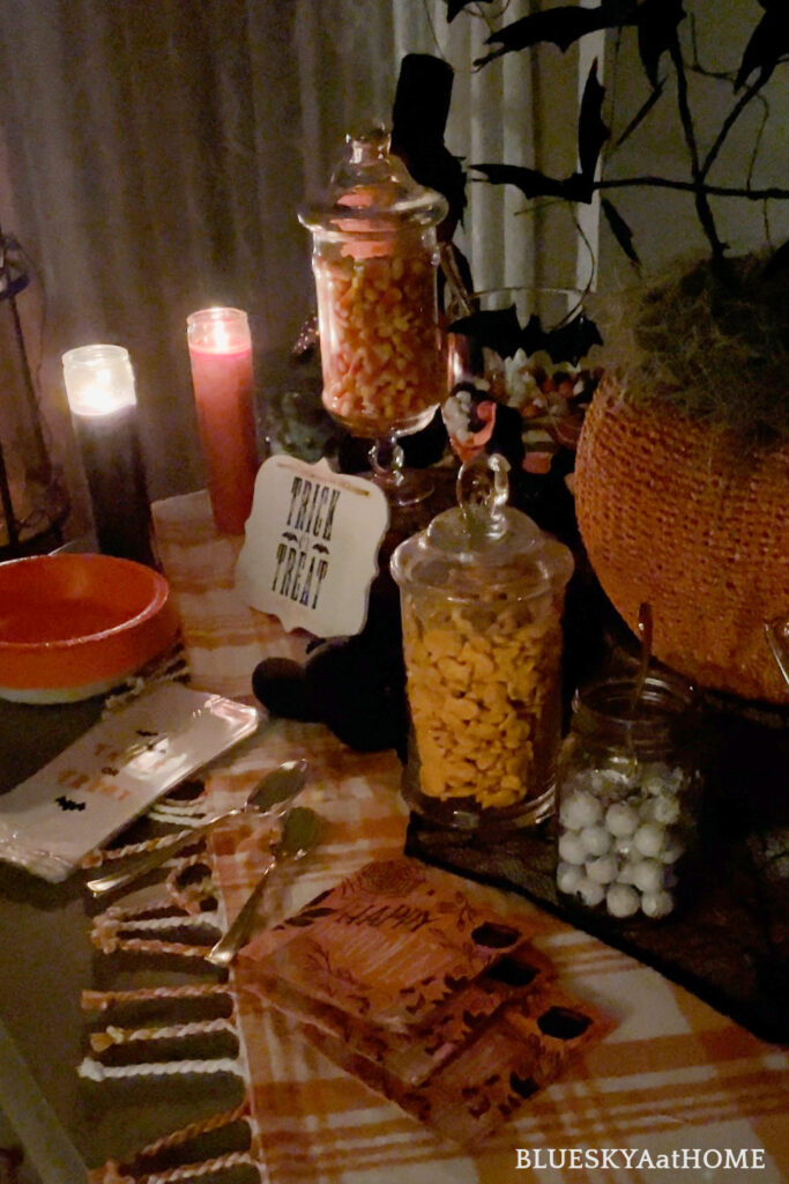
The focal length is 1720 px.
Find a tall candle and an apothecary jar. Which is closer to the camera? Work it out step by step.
Tall candle: at (225, 409), depth ≈ 149.6 cm
Apothecary jar: at (484, 657), depth ≈ 106.4 cm
Compare the depths: 106.4 < 149.6
Closer: apothecary jar
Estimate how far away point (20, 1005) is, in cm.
100.8
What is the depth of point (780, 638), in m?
1.04
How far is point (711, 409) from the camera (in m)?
1.02
